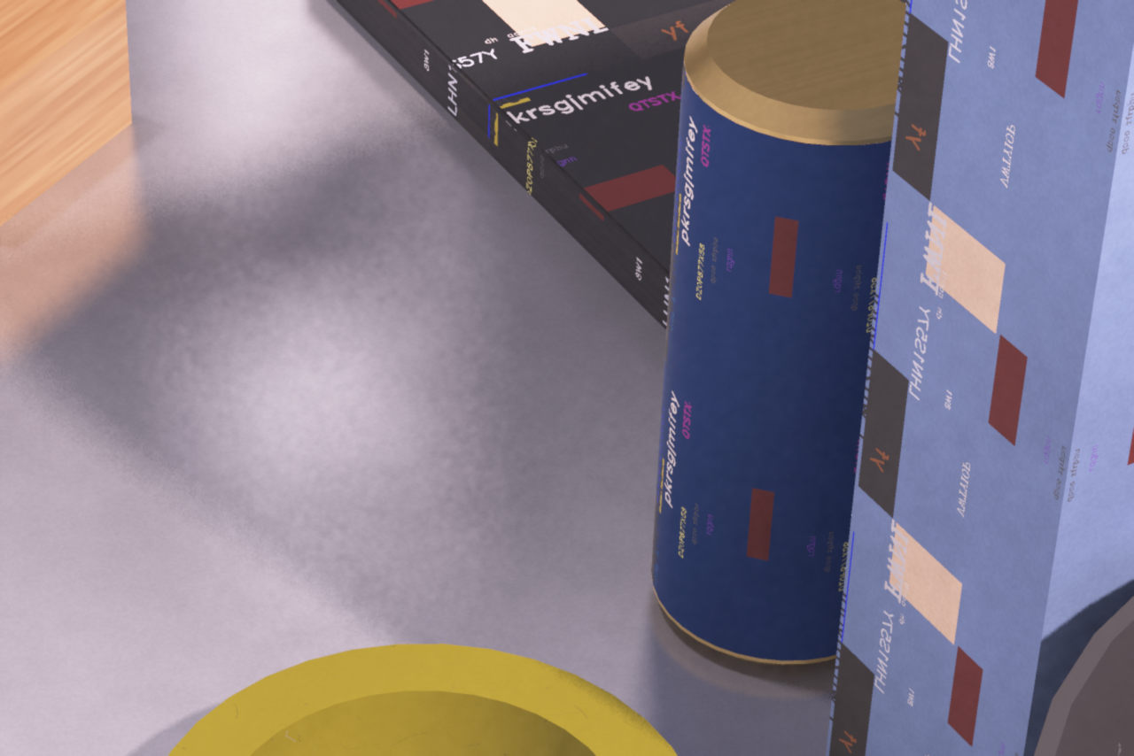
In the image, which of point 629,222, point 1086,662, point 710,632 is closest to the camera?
point 1086,662

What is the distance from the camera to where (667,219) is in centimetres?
79.7

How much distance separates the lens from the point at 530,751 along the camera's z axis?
65.2 cm

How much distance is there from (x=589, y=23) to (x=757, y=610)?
0.232 m

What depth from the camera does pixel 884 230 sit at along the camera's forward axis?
1.831 feet

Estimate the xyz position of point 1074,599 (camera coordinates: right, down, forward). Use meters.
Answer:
(0.082, 0.036, 0.553)

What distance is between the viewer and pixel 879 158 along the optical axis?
618 millimetres

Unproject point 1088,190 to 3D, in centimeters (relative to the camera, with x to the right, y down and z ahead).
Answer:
(7.7, -2.8, 50.6)

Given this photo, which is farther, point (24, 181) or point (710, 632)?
point (24, 181)

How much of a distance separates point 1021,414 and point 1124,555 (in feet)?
0.108

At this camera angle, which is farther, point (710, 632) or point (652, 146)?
point (652, 146)

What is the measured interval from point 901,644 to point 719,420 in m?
0.082

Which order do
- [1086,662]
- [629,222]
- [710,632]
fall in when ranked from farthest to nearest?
[629,222]
[710,632]
[1086,662]

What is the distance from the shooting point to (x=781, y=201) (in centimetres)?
62.4

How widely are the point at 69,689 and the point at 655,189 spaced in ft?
0.668

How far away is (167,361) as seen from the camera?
771mm

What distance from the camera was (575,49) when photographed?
2.810ft

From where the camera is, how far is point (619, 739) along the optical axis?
0.641 metres

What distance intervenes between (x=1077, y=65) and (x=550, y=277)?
0.314 meters

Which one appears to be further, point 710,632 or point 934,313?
point 710,632

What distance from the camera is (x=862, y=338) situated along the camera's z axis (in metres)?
0.643

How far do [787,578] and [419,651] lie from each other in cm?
7.5

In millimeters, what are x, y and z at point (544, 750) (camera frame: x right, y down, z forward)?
(-4, 71, 650)
